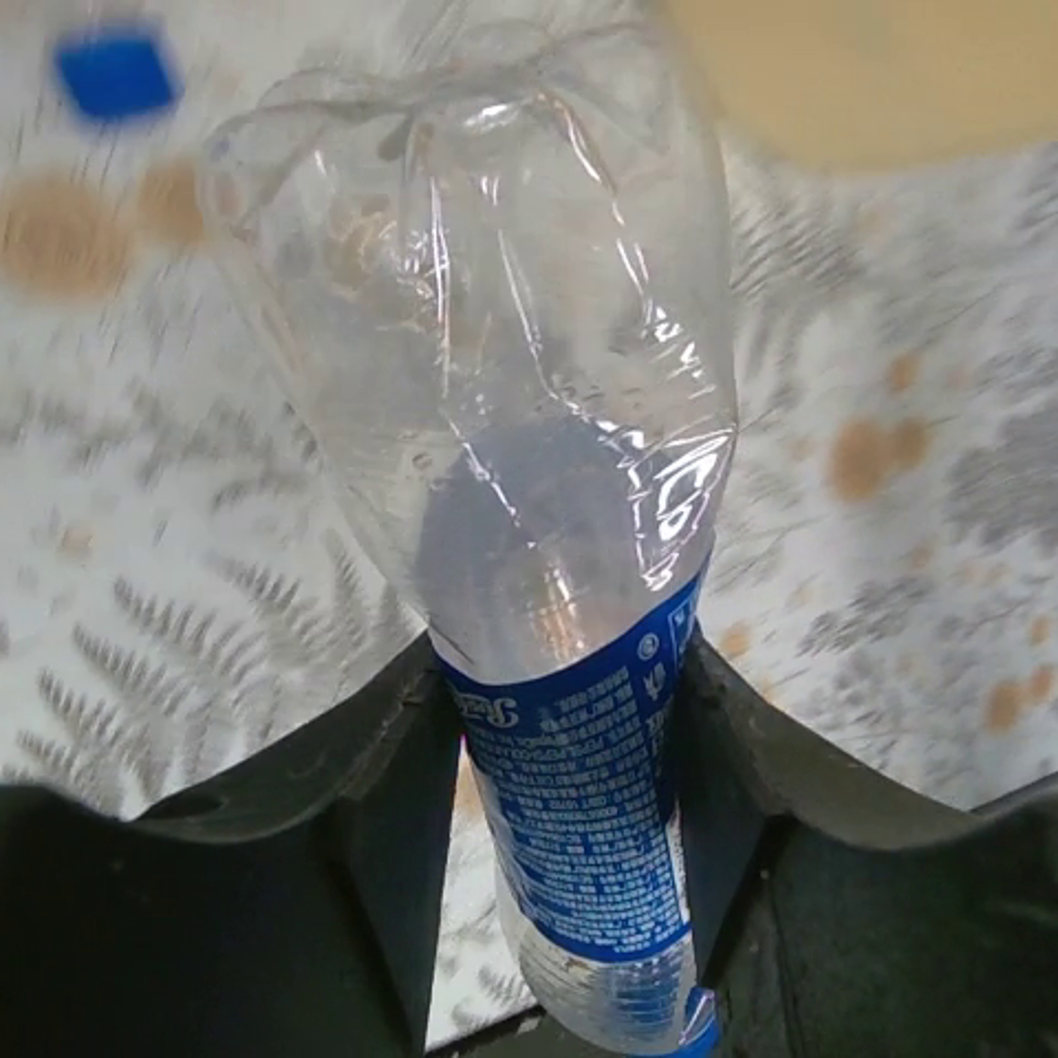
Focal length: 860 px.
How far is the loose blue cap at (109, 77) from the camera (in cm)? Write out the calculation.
True size ≈ 2.9 cm
Opposite edges: (65, 95), (165, 55)
Size in the image = sqrt((165 - 65)^2 + (95 - 55)^2) = 108 px
Depth = focal length * true size / size in the image = 860 * 2.9 / 108 = 23.1 cm
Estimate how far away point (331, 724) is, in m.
0.098
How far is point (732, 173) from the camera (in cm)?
38.7
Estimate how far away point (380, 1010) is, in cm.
8.1
